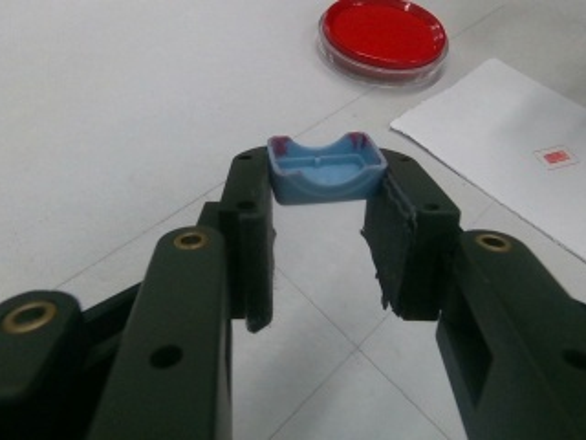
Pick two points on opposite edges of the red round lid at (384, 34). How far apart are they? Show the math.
Real size ≈ 7.6 cm
Edge pixels: (323, 34), (444, 34)
Apparent size = 444 − 323 = 121 px
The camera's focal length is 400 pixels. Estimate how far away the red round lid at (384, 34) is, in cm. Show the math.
Distance = focal length × real size ÷ apparent size = 400 × 7.6 ÷ 121 = 25.1 cm
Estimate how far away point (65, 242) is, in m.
0.160
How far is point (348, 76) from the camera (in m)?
0.235
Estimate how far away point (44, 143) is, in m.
0.189
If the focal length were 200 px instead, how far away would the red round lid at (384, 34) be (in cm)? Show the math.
Distance = focal length × real size ÷ apparent size = 200 × 7.6 ÷ 121 = 12.6 cm
